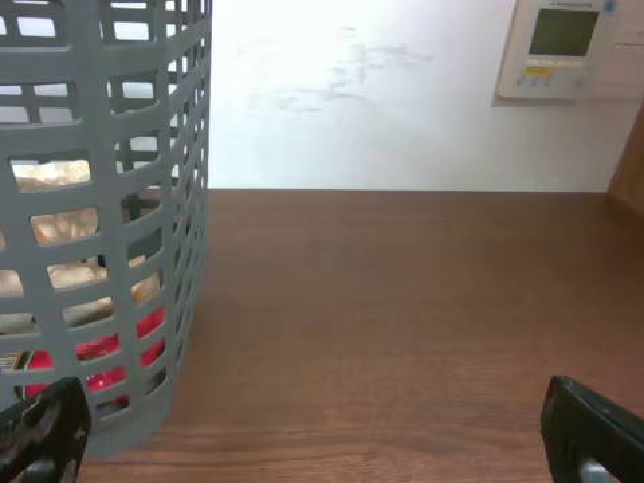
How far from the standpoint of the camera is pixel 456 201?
61.8 centimetres

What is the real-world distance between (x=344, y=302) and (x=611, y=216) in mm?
449

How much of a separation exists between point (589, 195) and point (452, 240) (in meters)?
0.310

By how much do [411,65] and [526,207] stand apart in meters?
0.260

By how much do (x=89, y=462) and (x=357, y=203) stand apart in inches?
20.64

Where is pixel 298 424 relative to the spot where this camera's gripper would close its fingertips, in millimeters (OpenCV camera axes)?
(-15, 85, 189)

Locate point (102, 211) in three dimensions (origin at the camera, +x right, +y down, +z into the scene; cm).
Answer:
(-8.4, -1.2, 16.5)

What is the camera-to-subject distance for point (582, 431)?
7.5 cm

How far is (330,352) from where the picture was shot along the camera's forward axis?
34.3 centimetres

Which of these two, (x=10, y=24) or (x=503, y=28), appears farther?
(x=503, y=28)

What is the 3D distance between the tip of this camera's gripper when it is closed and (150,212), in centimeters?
12.9

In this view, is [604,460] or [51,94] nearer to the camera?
[604,460]

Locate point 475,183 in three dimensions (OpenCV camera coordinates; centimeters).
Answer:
(22.8, -8.7, 64.7)

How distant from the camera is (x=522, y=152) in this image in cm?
62.6

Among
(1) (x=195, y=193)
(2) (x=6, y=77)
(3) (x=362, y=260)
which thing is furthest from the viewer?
(3) (x=362, y=260)

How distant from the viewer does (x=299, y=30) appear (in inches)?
20.21

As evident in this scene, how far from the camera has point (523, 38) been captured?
1.749 feet

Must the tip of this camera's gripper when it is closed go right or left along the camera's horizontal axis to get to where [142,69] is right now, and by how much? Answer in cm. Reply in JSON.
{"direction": "left", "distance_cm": 6.2}

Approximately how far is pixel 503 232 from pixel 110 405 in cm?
47.0

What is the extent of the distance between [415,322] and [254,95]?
0.349m

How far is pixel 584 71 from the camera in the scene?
562 mm

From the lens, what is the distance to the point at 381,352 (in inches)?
13.61

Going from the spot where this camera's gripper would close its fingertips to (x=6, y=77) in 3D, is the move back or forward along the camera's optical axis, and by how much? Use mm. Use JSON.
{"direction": "forward", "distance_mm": 31}

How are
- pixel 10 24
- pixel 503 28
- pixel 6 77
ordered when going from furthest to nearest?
pixel 503 28 > pixel 10 24 > pixel 6 77

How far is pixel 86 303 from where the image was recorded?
198 mm

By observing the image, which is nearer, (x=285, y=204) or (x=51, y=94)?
(x=51, y=94)

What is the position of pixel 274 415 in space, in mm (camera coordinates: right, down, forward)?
(-32, 115, 288)
